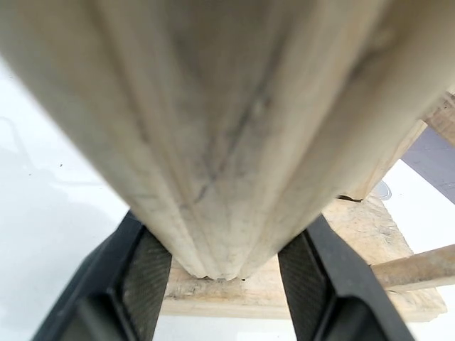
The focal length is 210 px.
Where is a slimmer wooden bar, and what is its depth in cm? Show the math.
Position in the image: (416, 266)
Opposite edges: (413, 256), (421, 287)
Apparent size = √((421 - 413)² + (287 - 256)²) = 32 px
True size ≈ 1.5 cm
Distance from the camera = focal length · true size / apparent size = 210 · 1.5 / 32 = 9.8 cm
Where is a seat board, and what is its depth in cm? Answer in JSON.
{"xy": [359, 227], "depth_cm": 16.0}
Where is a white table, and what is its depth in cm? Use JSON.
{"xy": [43, 185], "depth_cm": 16.1}
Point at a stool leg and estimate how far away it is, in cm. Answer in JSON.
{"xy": [214, 136], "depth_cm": 4.2}
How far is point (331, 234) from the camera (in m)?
0.065
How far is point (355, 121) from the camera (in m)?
0.041
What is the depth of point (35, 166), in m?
0.171
